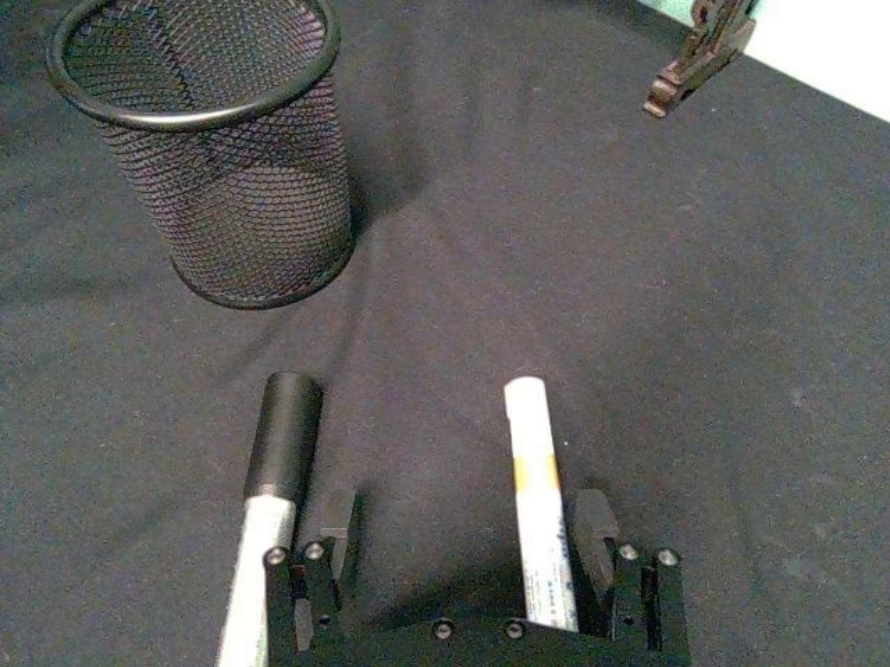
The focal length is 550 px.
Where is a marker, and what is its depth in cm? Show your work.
Pixel: (538, 489)
Endpoints: (517, 508), (562, 502)
Size in the image = sqrt((562 - 517)**2 + (508 - 502)**2) = 45 px
True size ~ 1.5 cm
Distance from the camera = focal length * true size / size in the image = 550 * 1.5 / 45 = 18.3 cm
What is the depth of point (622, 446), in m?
0.21
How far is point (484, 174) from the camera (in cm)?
28.1
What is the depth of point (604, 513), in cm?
15.7
